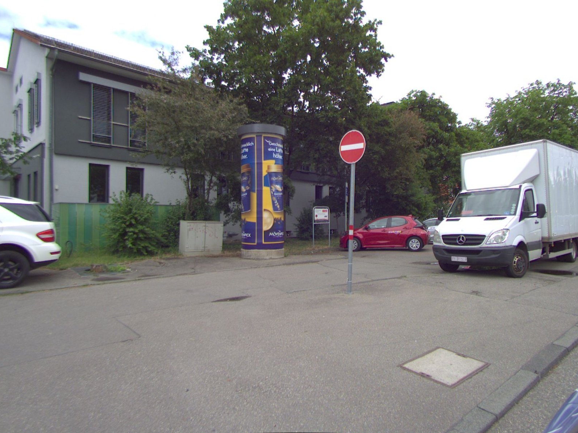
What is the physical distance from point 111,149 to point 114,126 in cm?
99

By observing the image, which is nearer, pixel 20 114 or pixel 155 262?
pixel 155 262

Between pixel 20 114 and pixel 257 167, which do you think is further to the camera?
pixel 20 114

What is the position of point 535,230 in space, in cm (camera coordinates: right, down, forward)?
(618, 35, 881)

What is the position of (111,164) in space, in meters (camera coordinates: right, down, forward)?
(-7.78, -2.18, 15.92)

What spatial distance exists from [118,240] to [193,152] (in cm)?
380

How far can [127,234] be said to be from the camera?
11.6m

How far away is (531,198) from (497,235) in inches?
94.0

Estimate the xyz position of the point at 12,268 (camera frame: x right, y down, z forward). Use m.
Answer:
(-5.46, 0.98, 7.26)

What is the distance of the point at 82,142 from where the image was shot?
15.1 m

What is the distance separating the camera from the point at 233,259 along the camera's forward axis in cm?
1089

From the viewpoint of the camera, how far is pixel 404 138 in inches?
689

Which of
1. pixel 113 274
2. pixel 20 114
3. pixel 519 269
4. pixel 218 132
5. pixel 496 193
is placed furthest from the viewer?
pixel 20 114

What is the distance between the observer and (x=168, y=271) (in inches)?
374

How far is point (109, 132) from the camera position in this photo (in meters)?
15.8

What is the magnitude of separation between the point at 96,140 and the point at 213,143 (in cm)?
732

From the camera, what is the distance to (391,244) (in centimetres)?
1491

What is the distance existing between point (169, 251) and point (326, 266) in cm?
600

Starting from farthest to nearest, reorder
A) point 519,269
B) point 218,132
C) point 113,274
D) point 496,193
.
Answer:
point 218,132, point 496,193, point 113,274, point 519,269

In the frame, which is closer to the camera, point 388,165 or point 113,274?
point 113,274

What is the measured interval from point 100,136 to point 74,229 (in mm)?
5170

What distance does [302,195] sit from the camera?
24200mm

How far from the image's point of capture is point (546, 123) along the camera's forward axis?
3937 cm
